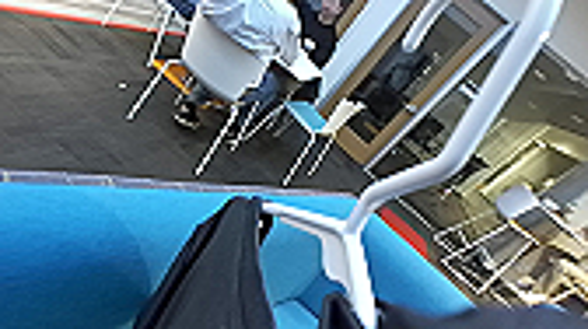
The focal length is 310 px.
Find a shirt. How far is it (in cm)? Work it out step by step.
Position in the image: (260, 22)
Opposite edges: (222, 31), (299, 31)
Span in pixels = 299 - 222 = 77 px
True span: about 35.7 cm
Depth = focal length * true span / span in pixels = 310 * 35.7 / 77 = 143.7 cm
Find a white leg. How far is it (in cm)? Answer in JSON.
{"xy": [292, 173], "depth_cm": 251.0}
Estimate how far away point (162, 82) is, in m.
2.35
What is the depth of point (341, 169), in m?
3.30
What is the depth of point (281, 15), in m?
1.42
